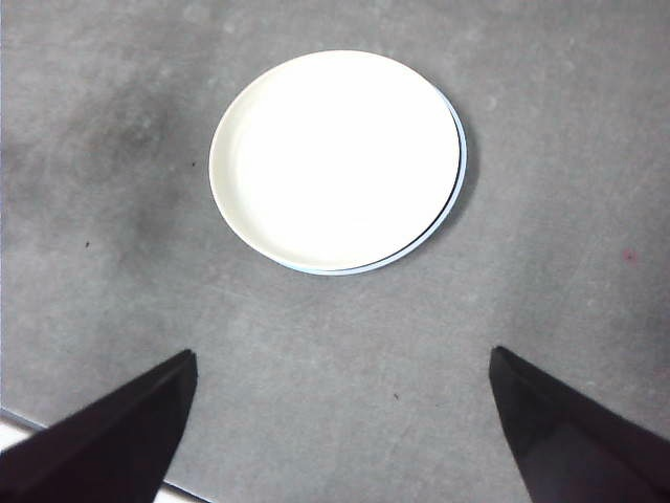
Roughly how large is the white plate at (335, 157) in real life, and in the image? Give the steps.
True span ≈ 20.3 cm
Opposite edges: (265, 255), (410, 68)
Span in the image = sqrt((410 - 265)^2 + (255 - 68)^2) = 237 px
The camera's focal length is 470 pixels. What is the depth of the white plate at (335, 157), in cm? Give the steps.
Depth = focal length * true span / span in the image = 470 * 20.3 / 237 = 40.3 cm
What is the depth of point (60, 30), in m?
0.567
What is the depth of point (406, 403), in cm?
33.3
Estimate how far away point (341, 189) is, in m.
0.405
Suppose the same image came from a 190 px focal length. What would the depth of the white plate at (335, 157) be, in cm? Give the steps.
Depth = focal length * true span / span in the image = 190 * 20.3 / 237 = 16.3 cm
